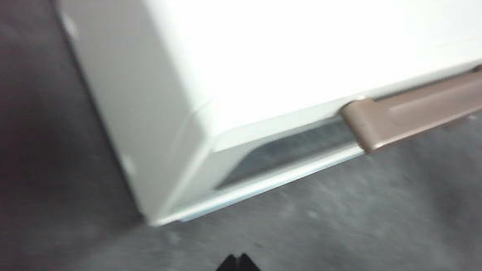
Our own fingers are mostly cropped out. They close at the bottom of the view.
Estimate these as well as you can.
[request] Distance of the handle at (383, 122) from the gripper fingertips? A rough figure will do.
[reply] 4 inches
